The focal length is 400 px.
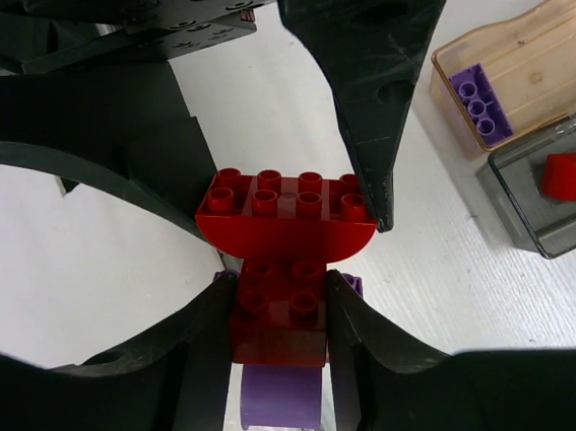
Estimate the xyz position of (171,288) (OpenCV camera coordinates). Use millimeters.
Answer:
(-112, 70, 386)

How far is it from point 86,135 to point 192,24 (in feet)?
0.14

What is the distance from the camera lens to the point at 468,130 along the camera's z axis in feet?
0.91

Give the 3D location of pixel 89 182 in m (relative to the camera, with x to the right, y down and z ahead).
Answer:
(-0.059, -0.010, 0.121)

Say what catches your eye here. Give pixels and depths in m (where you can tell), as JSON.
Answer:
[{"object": "red square brick", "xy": [278, 302], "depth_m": 0.131}, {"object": "dark grey bin", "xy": [537, 221]}, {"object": "purple brick", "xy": [475, 101], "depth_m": 0.307}, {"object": "tan bin", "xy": [553, 34], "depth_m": 0.317}]

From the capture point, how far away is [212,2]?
9.3 centimetres

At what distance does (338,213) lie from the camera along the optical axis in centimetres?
14.9

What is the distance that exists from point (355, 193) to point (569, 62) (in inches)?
10.83

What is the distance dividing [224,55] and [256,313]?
32.2 centimetres

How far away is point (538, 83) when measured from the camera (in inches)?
12.50

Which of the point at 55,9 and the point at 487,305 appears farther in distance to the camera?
the point at 487,305

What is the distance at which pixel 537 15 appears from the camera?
321 mm

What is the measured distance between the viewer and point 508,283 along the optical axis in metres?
0.32

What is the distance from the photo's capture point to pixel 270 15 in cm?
37.6

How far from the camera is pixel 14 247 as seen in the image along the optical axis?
0.43 m

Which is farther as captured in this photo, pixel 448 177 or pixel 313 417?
pixel 448 177

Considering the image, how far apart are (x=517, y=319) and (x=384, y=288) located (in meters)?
0.11

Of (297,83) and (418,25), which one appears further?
(297,83)
